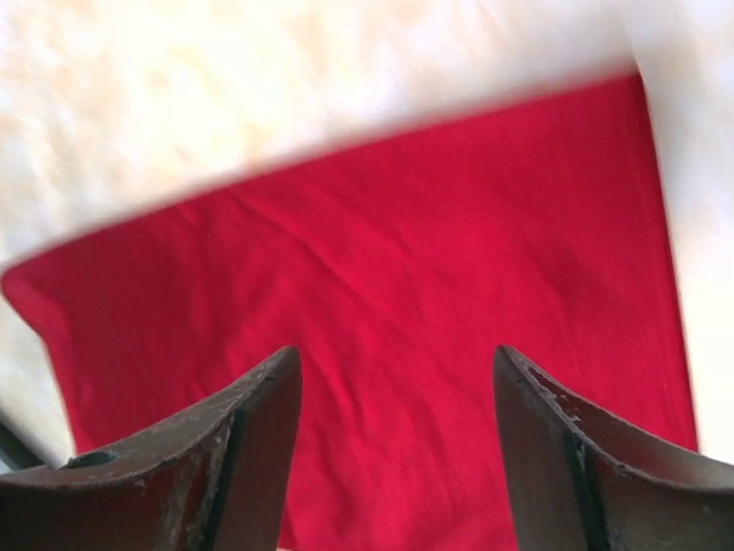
Input: Could you figure out which of the point at (484, 55) and the point at (357, 336) is farther away?
Options: the point at (357, 336) | the point at (484, 55)
Output: the point at (357, 336)
Input: Which sits further from the lens, the point at (287, 133) or the point at (507, 135)?
Options: the point at (507, 135) | the point at (287, 133)
Output: the point at (287, 133)
Input: Find out if the point at (427, 282) is farther than 0.1 meters from the camera
Options: No | Yes
Output: Yes
Input: closest to cam between the point at (722, 541) and the point at (445, 142)?
Options: the point at (445, 142) | the point at (722, 541)
Output: the point at (722, 541)
Input: how far away is the point at (287, 133) from the point at (357, 336)
Options: 0.113 meters | 0.067 meters | 0.024 meters | 0.040 meters
Output: 0.113 meters
